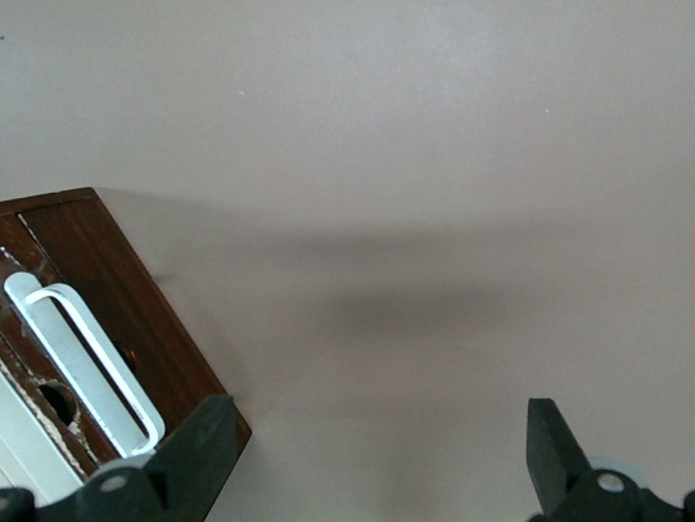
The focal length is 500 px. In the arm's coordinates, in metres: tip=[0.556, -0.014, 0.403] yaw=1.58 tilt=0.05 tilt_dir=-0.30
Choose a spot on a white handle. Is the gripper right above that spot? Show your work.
White handle: pixel (23, 289)
Going straight down, the gripper lands at: (407, 189)
Gap right in the image: about -0.320 m
Gap up in the image: about -0.058 m
Image right, in the arm's axes = (cos(yaw), sin(yaw)) = (cos(1.58), sin(1.58)) = (-0.009, 1.000)
Image up, in the arm's axes = (-sin(yaw), cos(yaw)) = (-1.000, -0.009)
Move = gap right * image right + gap up * image up = -0.320 * (-0.009, 1.000) + (-0.058) * (-1.000, -0.009) = (0.061, -0.319) m
New position = tip + move = (0.556, -0.014) + (0.061, -0.319) = (0.617, -0.333) m
Distance to move = sqrt(0.061^2 + (-0.319)^2) = 0.325 m
Lined up (within 0.02 m)? 0.325 >= 0.02, so no
